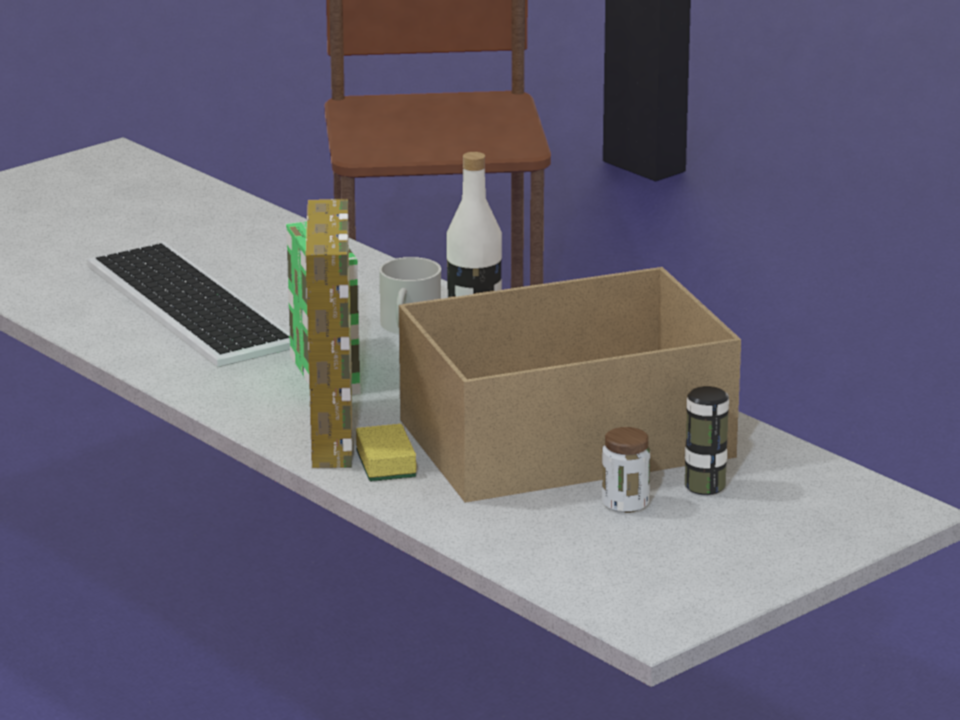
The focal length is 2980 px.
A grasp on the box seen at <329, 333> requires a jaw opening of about five centimetres.
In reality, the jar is six centimetres wide.
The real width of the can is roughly five centimetres.
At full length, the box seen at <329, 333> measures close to thirty-five centimetres.
